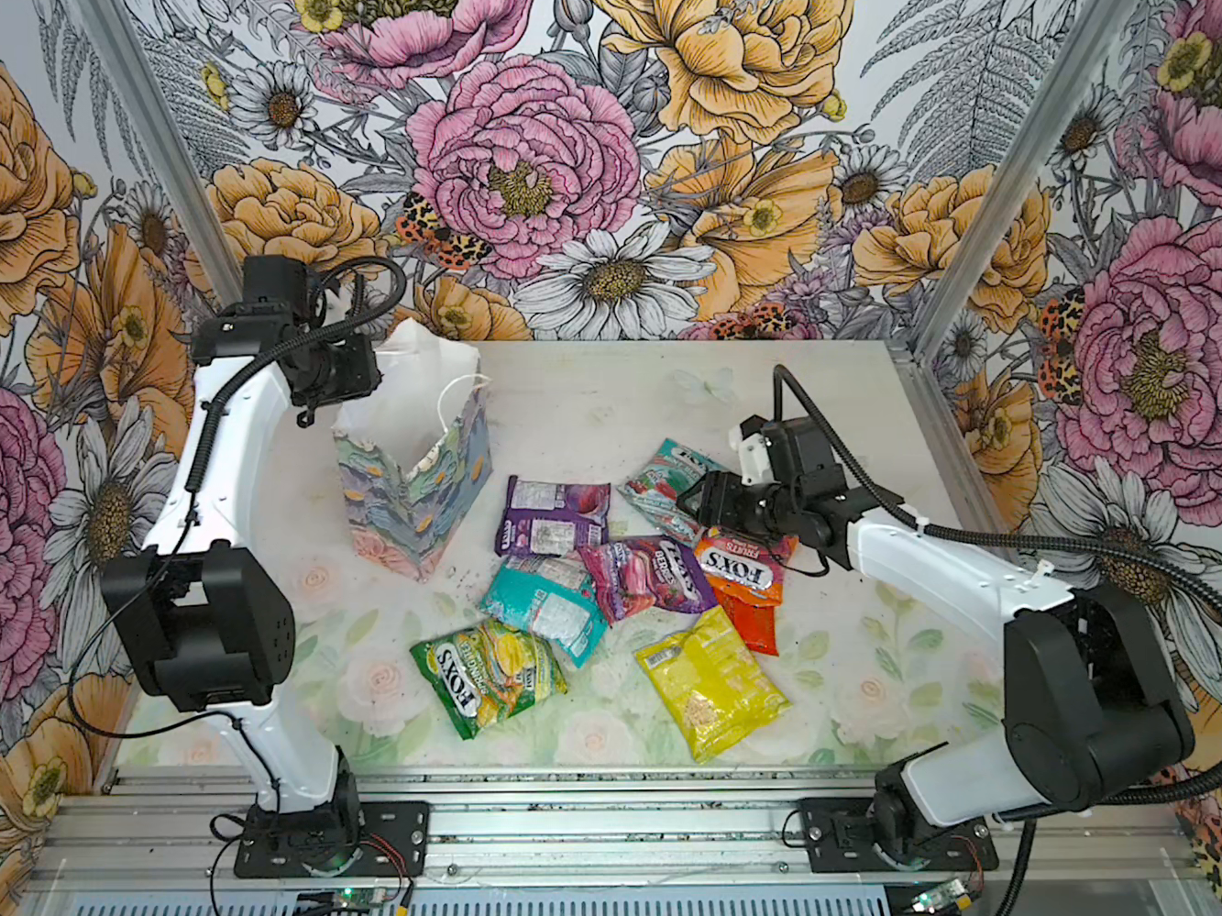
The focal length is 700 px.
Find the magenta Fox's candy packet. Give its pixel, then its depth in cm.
(622, 576), 91.8 cm
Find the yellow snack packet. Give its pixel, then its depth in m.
(718, 689), 0.830 m
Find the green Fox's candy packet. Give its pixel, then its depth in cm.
(494, 671), 84.2 cm
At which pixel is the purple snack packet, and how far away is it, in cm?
(542, 517), 98.2 cm
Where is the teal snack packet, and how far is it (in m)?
(551, 595), 0.895 m
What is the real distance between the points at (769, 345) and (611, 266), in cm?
34.4
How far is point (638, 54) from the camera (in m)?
0.895
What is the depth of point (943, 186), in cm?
104.4
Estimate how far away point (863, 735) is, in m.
0.826
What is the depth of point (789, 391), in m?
0.682
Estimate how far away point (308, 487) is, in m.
1.034
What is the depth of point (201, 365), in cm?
57.6
